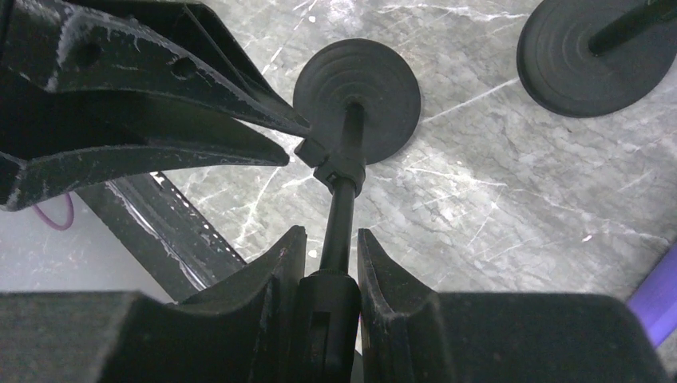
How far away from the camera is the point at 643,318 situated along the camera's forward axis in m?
0.282

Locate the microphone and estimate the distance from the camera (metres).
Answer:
(327, 312), 0.109 metres

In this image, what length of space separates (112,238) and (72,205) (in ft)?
0.261

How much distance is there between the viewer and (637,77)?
264 mm

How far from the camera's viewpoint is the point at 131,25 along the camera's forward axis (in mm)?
97

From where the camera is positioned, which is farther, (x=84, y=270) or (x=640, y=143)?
(x=84, y=270)

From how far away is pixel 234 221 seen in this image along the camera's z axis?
16.06 inches

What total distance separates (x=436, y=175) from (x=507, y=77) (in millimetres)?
106

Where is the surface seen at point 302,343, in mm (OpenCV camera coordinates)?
(-13, 46, 104)

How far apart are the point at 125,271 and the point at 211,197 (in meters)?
0.179

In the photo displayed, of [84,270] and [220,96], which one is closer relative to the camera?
[220,96]

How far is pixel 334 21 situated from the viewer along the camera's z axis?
0.338m

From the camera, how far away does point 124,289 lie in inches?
18.56

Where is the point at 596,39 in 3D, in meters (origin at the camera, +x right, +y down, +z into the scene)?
(0.188, -0.112, 0.256)

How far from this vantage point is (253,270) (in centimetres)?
9.4

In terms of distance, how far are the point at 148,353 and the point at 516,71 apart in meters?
0.338

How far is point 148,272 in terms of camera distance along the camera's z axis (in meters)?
0.453
